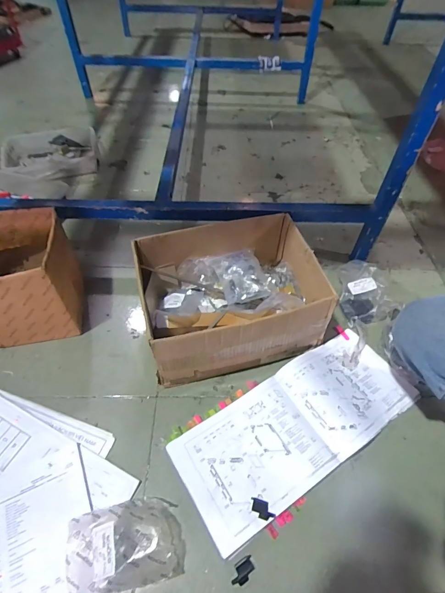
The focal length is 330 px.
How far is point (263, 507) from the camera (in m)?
0.587
